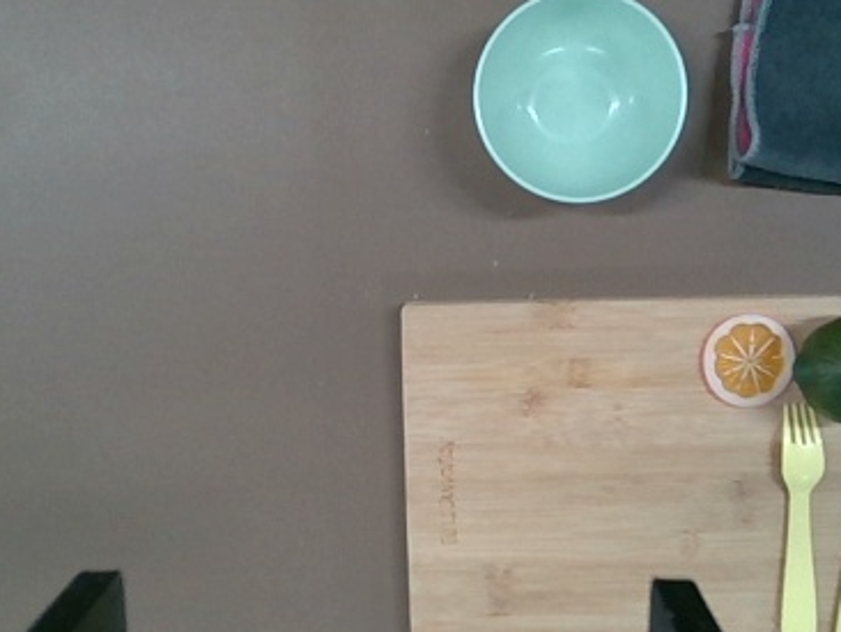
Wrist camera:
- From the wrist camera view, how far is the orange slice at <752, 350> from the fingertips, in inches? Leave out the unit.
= 16.9
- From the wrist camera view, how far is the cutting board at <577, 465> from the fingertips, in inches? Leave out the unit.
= 16.2
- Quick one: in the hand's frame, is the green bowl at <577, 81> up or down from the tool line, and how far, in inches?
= up 5.2
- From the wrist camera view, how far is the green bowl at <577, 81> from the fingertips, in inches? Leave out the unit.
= 16.6
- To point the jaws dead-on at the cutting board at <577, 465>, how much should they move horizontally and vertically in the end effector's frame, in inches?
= right 3.6, down 4.2
